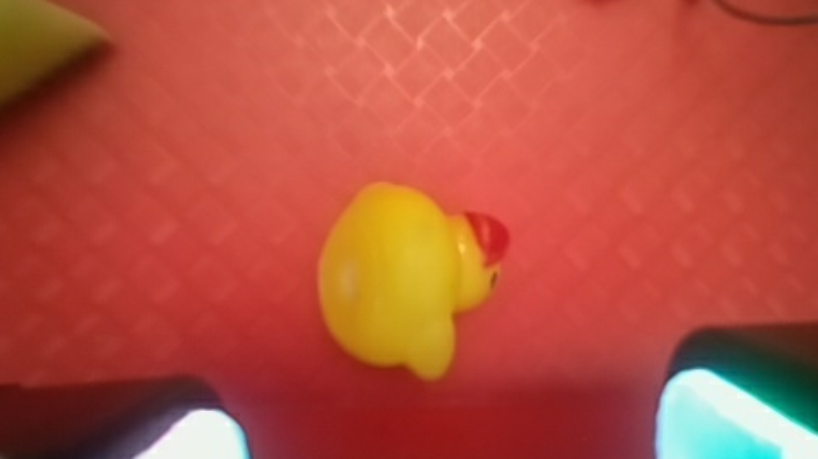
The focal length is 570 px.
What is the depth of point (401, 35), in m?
0.11
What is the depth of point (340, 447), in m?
0.11
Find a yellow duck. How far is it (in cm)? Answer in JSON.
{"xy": [394, 295], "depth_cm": 9.2}
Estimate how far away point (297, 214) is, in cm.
11.0
